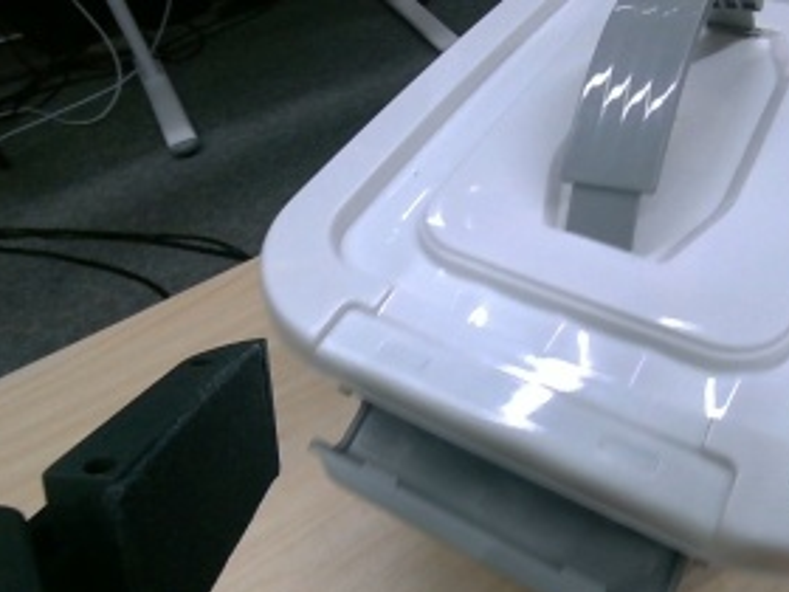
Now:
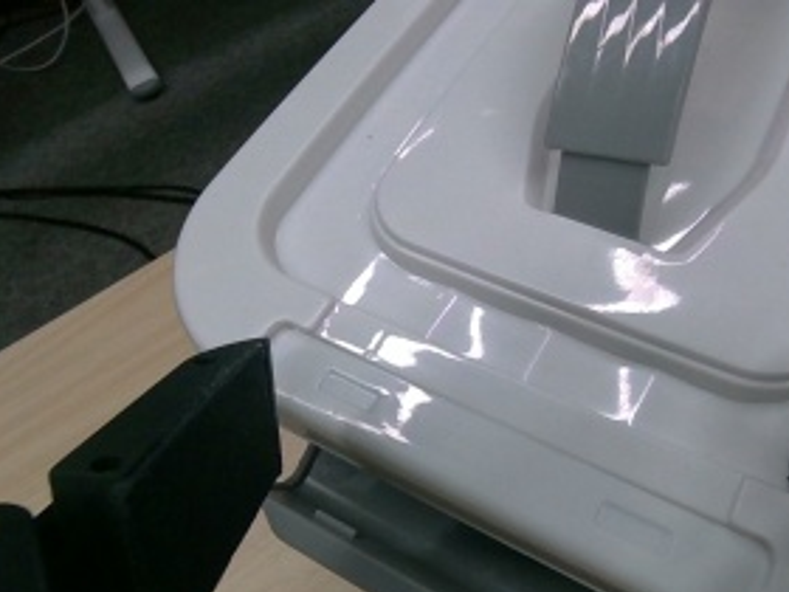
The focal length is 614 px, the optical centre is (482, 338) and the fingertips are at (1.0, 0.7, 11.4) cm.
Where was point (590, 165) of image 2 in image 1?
[595, 194]
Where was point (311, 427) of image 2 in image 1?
[370, 383]
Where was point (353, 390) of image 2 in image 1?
[407, 356]
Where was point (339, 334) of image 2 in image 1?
[396, 313]
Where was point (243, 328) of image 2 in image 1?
[318, 309]
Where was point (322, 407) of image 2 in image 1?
[381, 368]
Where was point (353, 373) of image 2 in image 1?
[407, 343]
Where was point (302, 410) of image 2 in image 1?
[364, 370]
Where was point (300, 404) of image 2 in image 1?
[362, 366]
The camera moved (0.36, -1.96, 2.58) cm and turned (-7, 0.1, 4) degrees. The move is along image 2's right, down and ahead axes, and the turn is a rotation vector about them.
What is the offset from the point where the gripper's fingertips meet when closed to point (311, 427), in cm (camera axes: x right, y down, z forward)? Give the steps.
Same point in image 1: (370, 383)
Lens distortion: small
Without the rotation = (370, 383) rotated by (7, -0.1, -4) degrees = (370, 316)
Shift in y = 316 − 427 = -111 px
Pixels from centre = 316 − 338 = -22 px
Depth = (focal length × move down − pixels from centre × move ahead) / shift = (614 × (-1.96) − (-22) × 2.58) / (-111) = (-1203.44 − (-56.76)) / (-111) = -1146.68 / (-111) = 10.3 cm
Right of the camera = (x − centre x) × depth / focal length = (311 − 482) × 10.3 / 614 = -2.9 cm
Down from the camera = (y − centre y) × depth / focal length = (427 − 338) × 10.3 / 614 = 1.5 cm
From the fingertips = (right, down, depth) − fingertips = (-2.9, 1.5, 10.3) − (1.0, 0.7, 11.4) = (-3.9, 0.8, -1.1) cm
If I closed now, would that point be between the fingertips? maybe
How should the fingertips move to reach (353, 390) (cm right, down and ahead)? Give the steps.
Same point in image 1: (407, 356)
Lens distortion: small
Without the rotation = (407, 356) rotated by (7, -0.1, -4) degrees = (404, 286)
Shift in y = 286 − 390 = -104 px
Pixels from centre = 286 − 338 = -52 px
Depth = (focal length × move down − pixels from centre × move ahead) / shift = (614 × (-1.96) − (-52) × 2.58) / (-104) = (-1203.44 − (-134.16)) / (-104) = -1069.28 / (-104) = 10.3 cm
Right of the camera = (x − centre x) × depth / focal length = (353 − 482) × 10.3 / 614 = -2.2 cm
Down from the camera = (y − centre y) × depth / focal length = (390 − 338) × 10.3 / 614 = 0.9 cm
From the fingertips = (right, down, depth) − fingertips = (-2.2, 0.9, 10.3) − (1.0, 0.7, 11.4) = (-3.2, 0.2, -1.1) cm
If I closed now, would that point be between the fingertips? maybe
